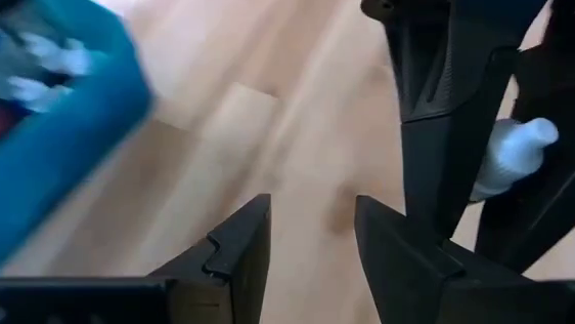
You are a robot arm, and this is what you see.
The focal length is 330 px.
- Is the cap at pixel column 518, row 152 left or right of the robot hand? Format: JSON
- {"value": "right"}
